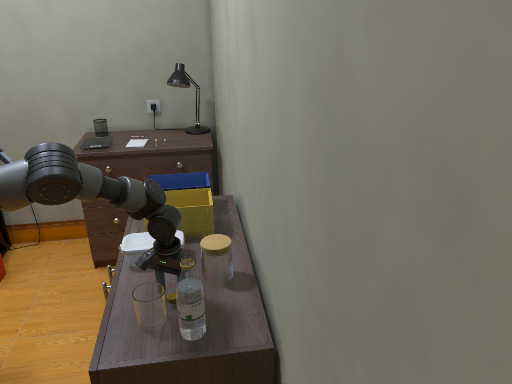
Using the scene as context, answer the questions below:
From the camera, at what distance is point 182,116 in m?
2.803

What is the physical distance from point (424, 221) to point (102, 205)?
2412 millimetres

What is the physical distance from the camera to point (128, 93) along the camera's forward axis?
2691mm

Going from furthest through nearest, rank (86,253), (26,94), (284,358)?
(86,253) > (26,94) > (284,358)

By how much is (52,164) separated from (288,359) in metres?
0.617

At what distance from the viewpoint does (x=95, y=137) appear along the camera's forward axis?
2559mm

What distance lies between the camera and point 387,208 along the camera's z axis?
37.1 centimetres

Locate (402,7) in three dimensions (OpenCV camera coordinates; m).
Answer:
(0.112, -0.141, 0.321)

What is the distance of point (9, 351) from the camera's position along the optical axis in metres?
2.031

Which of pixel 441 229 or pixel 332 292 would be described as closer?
pixel 441 229

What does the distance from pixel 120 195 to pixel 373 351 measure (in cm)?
69.1

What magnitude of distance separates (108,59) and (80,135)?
0.531 metres

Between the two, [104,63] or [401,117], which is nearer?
[401,117]

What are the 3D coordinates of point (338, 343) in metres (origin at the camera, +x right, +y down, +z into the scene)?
(0.106, 0.194, 0.537)

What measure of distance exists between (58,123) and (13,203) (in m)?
2.095

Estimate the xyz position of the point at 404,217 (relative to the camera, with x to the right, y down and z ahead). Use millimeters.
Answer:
(121, 21, 341)

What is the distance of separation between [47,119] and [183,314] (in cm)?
219.0

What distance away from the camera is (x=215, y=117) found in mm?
2841

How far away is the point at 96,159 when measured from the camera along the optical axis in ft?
7.793

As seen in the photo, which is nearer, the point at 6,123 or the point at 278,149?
the point at 278,149

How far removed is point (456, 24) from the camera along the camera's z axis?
25.9 centimetres

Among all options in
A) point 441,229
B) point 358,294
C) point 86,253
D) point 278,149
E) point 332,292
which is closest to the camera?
point 441,229

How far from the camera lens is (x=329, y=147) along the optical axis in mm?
516
